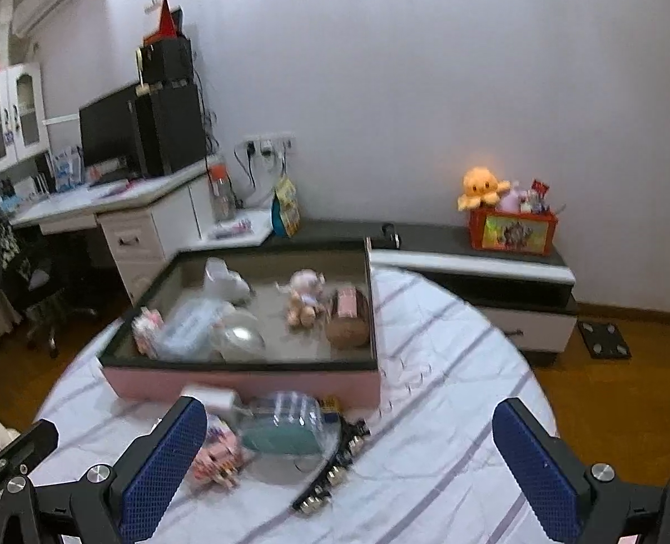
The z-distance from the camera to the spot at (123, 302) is 1769mm.
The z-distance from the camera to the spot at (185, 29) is 1181mm.
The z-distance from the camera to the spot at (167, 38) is 1006mm.
